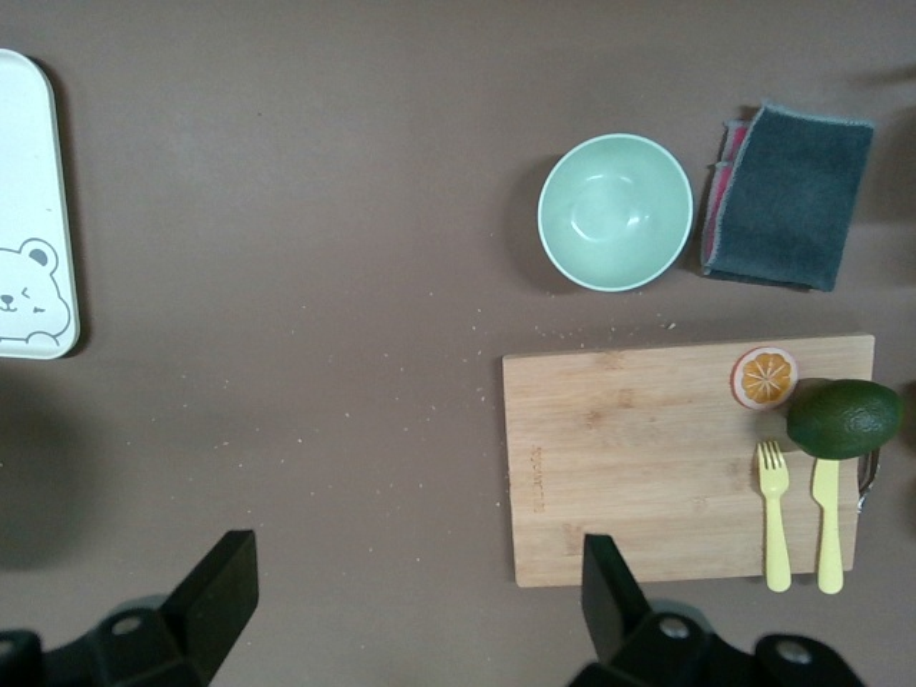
From the camera, how far is the orange slice (inches)? Tell me briefly. -> The z-distance from the camera to the orange slice is 19.3 in.
Gripper needs to go left or right to reach the orange slice? Tell me briefly. -> The orange slice lies to the gripper's right.
Moving forward 4 in along where it's aimed, does the hand stay short of the avocado? Return a boolean. -> true
To grab the avocado, do I steer left or right? Tell me briefly. -> From the hand's current position, the avocado is to the right.
